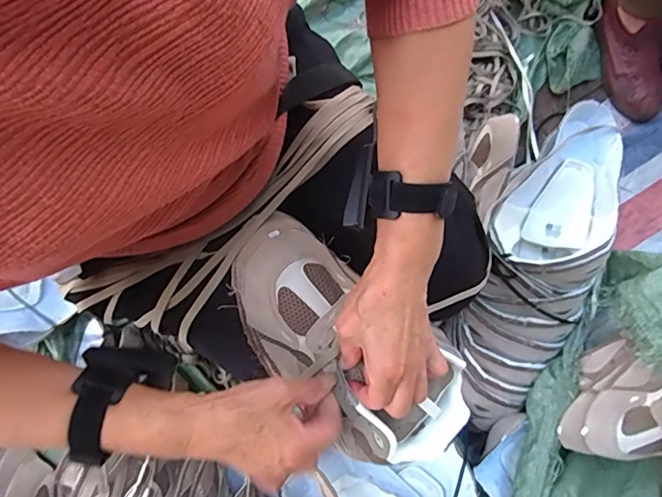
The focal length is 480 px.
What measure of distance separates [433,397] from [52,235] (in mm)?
335

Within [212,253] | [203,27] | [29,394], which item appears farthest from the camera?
[212,253]

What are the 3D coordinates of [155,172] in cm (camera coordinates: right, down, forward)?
(-10.0, -4.3, 27.4)

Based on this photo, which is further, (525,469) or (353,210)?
(525,469)

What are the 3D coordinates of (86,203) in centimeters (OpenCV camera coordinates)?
(-12.4, -2.3, 24.5)

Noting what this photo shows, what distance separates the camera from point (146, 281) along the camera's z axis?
44.2cm

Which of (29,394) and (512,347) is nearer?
(29,394)

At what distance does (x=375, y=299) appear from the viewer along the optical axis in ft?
1.188

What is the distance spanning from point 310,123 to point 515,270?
1.218 feet

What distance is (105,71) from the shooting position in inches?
8.12

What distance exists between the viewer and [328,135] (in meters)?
0.463

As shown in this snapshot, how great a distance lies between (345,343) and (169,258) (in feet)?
0.592

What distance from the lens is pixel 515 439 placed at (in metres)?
0.732

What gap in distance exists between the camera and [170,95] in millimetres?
237

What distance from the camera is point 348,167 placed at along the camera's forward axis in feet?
1.495

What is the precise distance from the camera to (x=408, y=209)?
0.348 m

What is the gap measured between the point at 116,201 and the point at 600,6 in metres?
0.927

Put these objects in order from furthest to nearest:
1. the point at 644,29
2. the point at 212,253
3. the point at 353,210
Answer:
the point at 644,29
the point at 212,253
the point at 353,210

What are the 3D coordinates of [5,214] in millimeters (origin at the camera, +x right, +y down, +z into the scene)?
(-149, -16, 221)

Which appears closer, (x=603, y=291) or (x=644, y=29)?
(x=603, y=291)

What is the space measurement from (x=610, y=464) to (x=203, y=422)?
0.597 meters

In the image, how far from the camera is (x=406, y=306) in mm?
367

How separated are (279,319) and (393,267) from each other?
0.435 ft
